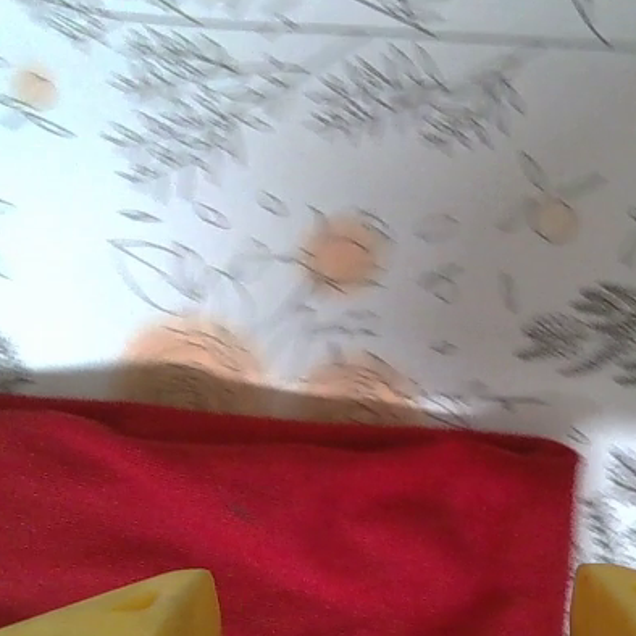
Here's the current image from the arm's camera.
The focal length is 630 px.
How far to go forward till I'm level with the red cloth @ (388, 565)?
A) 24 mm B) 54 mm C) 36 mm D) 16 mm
C) 36 mm

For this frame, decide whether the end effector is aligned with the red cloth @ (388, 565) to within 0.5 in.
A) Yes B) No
B) No

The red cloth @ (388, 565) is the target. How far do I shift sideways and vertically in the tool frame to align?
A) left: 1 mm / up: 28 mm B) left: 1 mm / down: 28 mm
B) left: 1 mm / down: 28 mm

